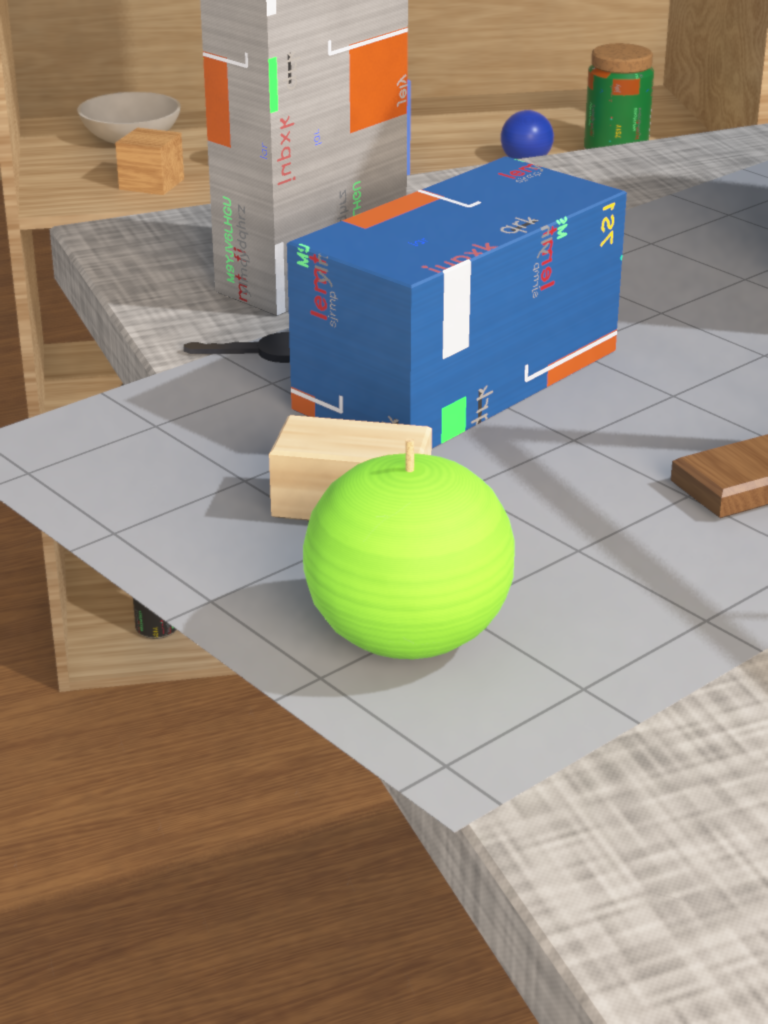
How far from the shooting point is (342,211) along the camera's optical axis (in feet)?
2.618

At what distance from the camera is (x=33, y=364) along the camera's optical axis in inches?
74.29

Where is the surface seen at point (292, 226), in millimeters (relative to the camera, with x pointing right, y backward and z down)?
(-39, -777, -122)

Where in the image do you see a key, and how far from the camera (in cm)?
(264, 347), 75.4 cm

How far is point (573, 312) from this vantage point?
72.4 cm

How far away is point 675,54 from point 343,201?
1.438m

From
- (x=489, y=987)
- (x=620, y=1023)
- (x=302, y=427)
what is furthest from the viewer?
(x=489, y=987)

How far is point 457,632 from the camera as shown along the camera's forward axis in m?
0.543

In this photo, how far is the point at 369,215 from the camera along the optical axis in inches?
27.53

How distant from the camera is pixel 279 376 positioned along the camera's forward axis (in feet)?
2.423

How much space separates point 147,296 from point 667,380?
23.7cm

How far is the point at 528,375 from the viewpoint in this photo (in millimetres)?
715

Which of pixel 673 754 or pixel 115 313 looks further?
pixel 115 313

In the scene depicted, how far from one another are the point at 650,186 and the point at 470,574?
1.476 feet

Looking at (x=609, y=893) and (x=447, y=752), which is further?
(x=447, y=752)

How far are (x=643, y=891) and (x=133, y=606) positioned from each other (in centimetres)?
172.9

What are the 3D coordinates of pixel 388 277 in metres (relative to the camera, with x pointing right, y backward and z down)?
(0.002, -0.647, -0.084)

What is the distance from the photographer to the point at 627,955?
0.455 metres
